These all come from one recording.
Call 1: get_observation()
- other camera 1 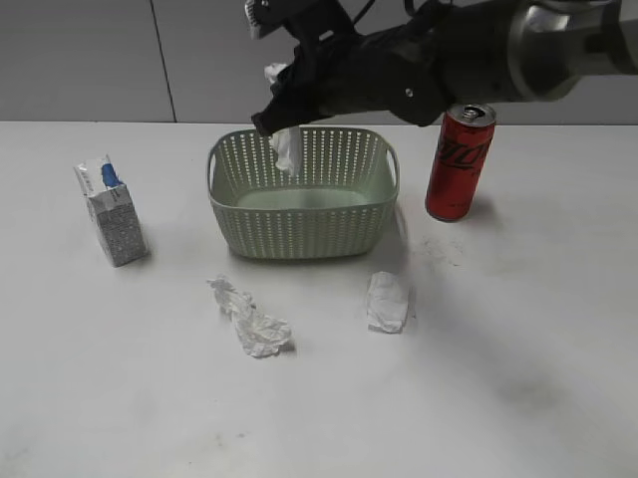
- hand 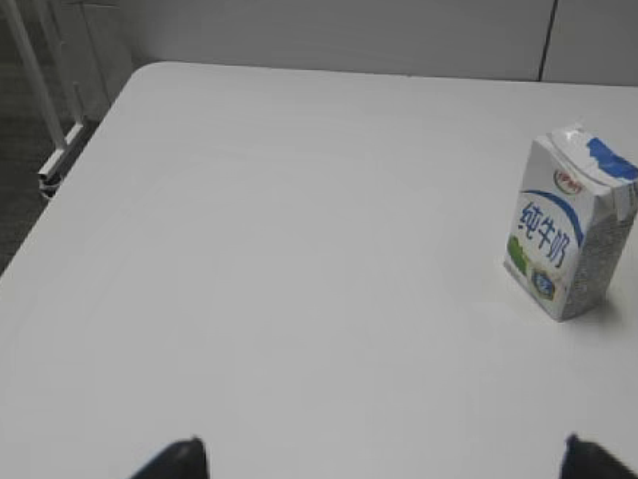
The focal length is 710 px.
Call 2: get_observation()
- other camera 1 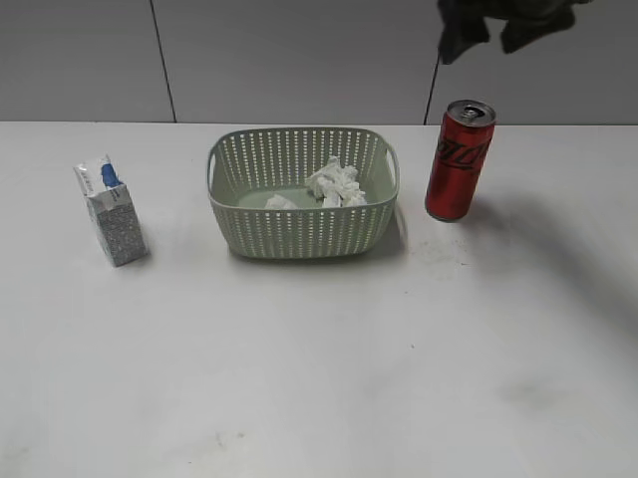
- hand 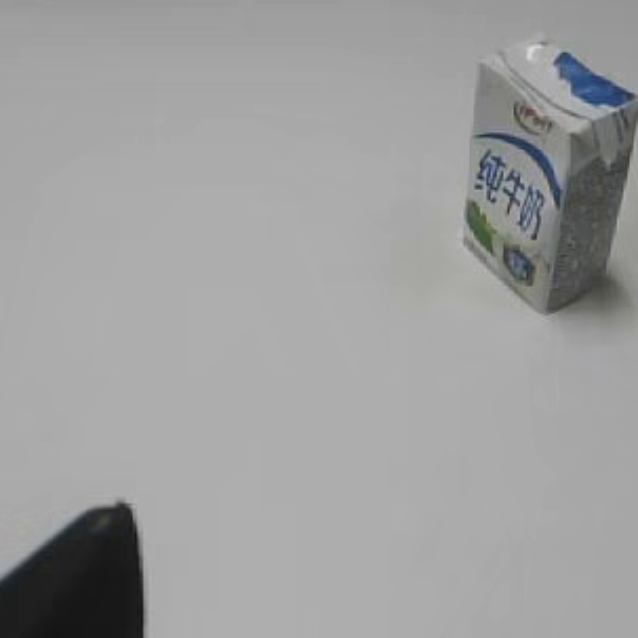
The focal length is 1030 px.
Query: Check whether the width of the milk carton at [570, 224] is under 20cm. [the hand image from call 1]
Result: Yes.
